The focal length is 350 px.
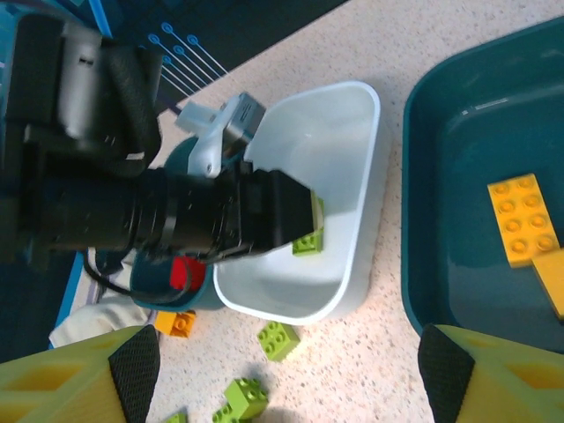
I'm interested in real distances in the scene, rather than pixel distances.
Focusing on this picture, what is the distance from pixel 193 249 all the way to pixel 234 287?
14.1 centimetres

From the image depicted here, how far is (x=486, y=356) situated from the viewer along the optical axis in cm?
7.0

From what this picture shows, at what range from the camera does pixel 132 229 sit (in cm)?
20.2

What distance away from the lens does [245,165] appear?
0.775 ft

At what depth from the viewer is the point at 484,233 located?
281mm

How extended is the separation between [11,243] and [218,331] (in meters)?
0.297

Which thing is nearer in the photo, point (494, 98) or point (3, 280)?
point (494, 98)

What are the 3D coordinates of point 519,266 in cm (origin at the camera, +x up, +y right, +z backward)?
(-3.8, 17.5, -25.3)

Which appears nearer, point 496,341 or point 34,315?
point 496,341

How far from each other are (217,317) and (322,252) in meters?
0.165

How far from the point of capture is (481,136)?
31.1 cm

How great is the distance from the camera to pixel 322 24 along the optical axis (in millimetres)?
522

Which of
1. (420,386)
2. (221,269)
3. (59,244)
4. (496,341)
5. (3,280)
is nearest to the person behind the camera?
(496,341)

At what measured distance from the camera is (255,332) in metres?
0.388

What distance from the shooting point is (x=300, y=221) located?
25.9 cm

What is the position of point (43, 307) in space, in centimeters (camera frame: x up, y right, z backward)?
(-19.2, -50.1, -71.3)
